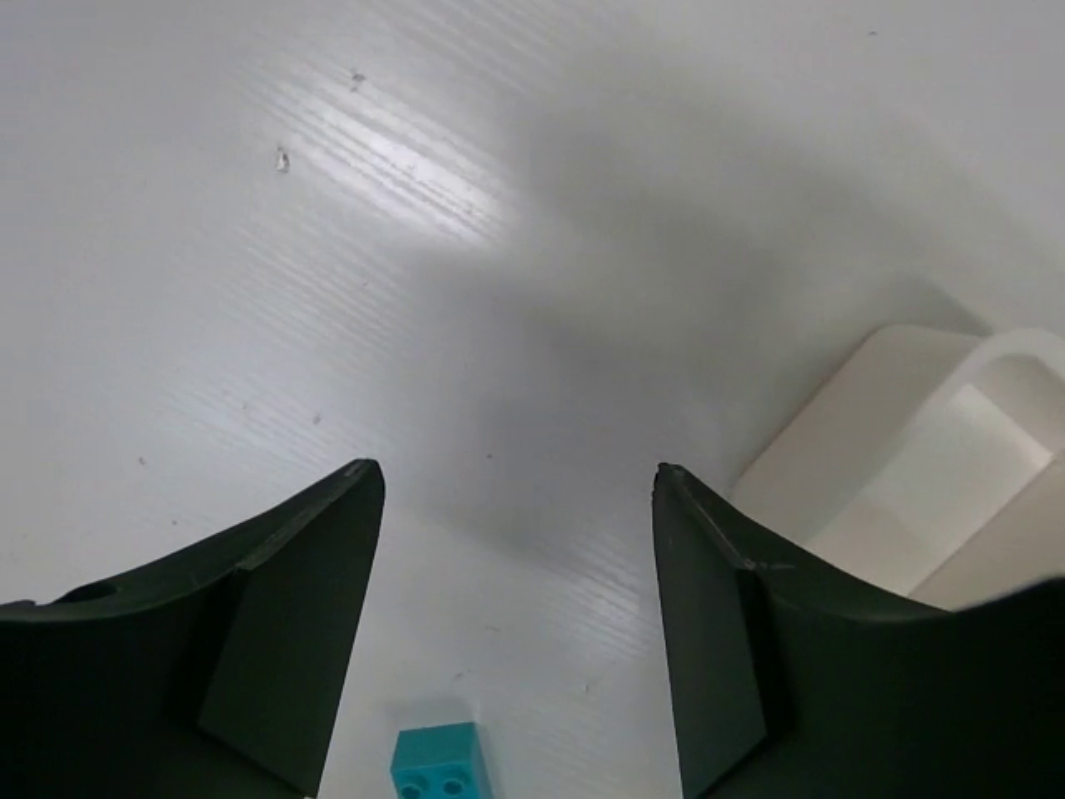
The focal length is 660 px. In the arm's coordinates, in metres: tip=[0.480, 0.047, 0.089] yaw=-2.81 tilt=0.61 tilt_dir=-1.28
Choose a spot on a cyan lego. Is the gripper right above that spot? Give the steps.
Cyan lego: at (438, 761)
Going straight down, the gripper lands at: (509, 397)
Offset right in the picture ≈ -0.027 m
Offset up in the picture ≈ -0.140 m
Picture right, in the arm's axes = (cos(yaw), sin(yaw)) = (cos(-2.81), sin(-2.81)) = (-0.946, -0.326)
Picture up, in the arm's axes = (-sin(yaw), cos(yaw)) = (0.326, -0.946)
Move = offset right × picture right + offset up × picture up = -0.027 × (-0.946, -0.326) + (-0.140) × (0.326, -0.946) = (-0.020, 0.141) m
Target = tip + move = (0.480, 0.047) + (-0.020, 0.141) = (0.460, 0.188) m
Distance to move = √((-0.020)² + 0.141²) = 0.142 m
Lined up (within 0.02 m)? 0.142 ≥ 0.02, so no
